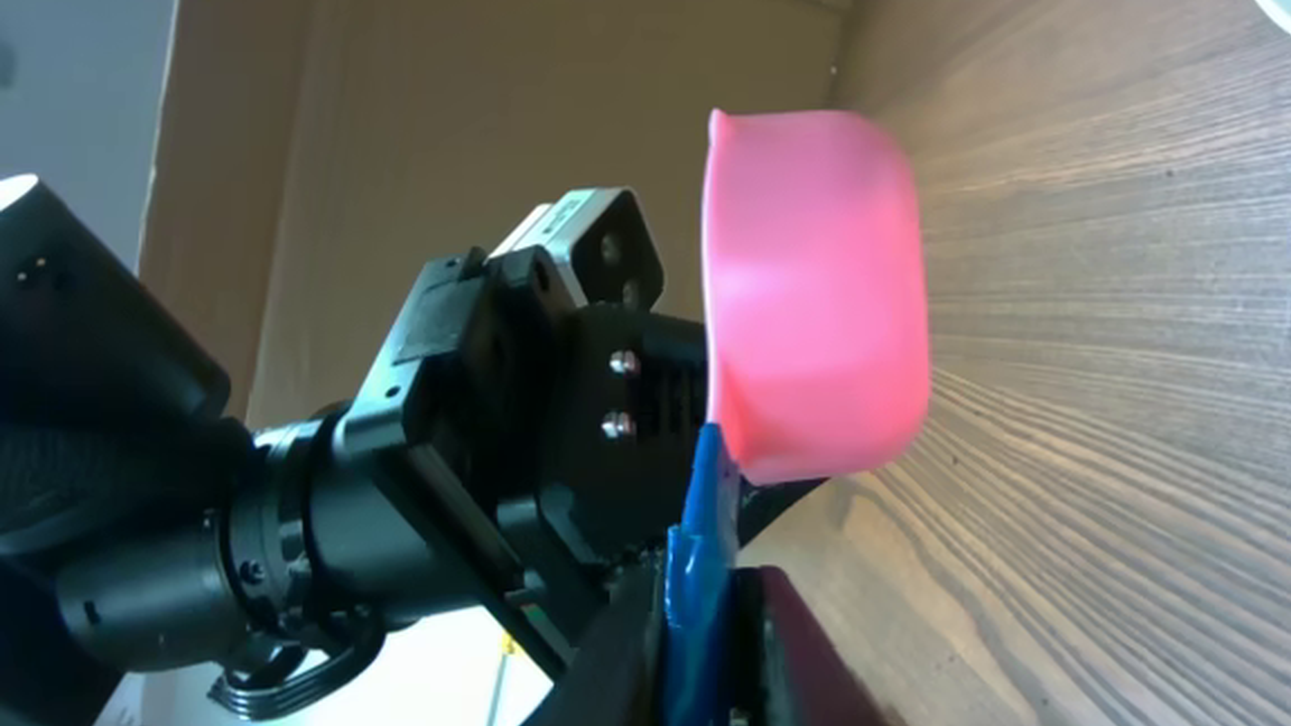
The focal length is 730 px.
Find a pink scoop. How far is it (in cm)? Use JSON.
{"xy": [814, 278], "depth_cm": 11.0}
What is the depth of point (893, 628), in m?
0.48
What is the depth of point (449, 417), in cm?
14.6
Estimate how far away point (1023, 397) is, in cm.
39.9
